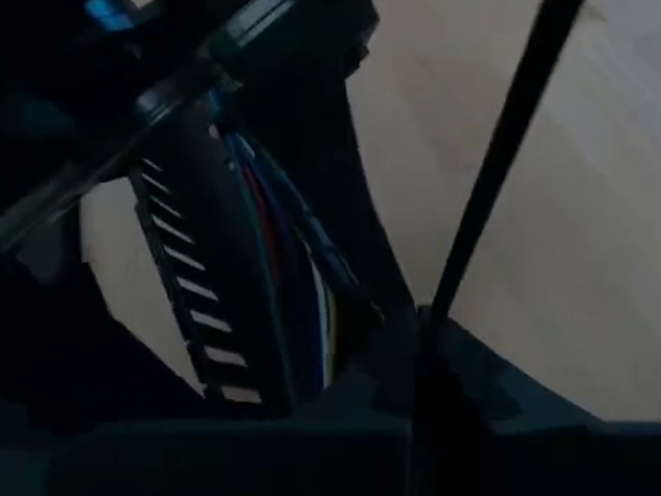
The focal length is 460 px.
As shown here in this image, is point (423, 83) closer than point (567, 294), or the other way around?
point (567, 294)

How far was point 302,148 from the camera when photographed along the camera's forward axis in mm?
102

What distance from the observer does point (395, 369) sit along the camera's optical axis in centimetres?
7.2

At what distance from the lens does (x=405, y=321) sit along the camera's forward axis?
0.094 m

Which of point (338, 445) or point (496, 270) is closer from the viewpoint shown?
point (338, 445)

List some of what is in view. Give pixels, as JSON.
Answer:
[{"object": "ziptie", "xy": [497, 174]}]

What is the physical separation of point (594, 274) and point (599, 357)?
0.092 feet

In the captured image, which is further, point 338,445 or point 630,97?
point 630,97

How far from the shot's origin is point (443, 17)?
0.701 feet

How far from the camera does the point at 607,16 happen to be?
18.4cm

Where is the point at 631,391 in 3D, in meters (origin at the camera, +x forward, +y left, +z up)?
(0.135, -0.094, -0.045)

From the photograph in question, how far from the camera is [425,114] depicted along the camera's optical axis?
0.198 metres

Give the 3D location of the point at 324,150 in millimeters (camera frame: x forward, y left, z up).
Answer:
(102, 1, 21)

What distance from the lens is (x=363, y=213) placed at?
108mm

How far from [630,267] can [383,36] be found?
15.2 cm

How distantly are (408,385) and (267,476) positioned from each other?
0.117ft

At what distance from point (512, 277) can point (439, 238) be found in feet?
0.101

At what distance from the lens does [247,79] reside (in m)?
0.093
